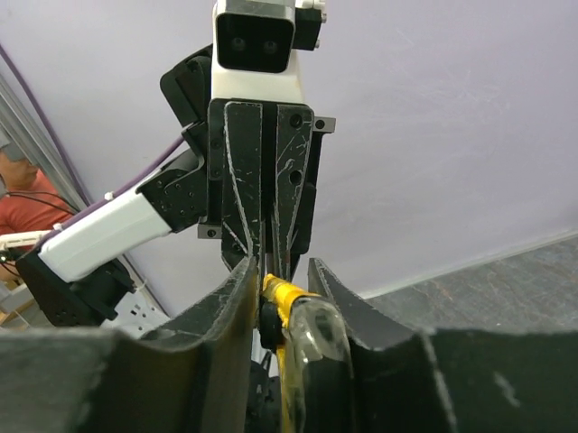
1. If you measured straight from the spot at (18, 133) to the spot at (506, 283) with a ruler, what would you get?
It comes to 97.0 centimeters.
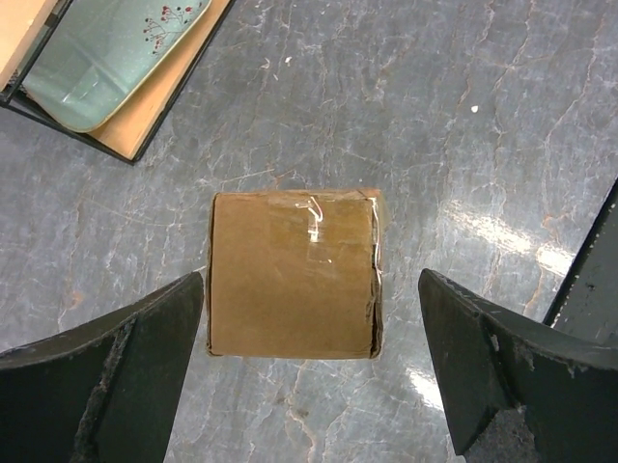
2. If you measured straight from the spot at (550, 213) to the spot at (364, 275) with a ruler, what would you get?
It comes to 30.2 centimeters.
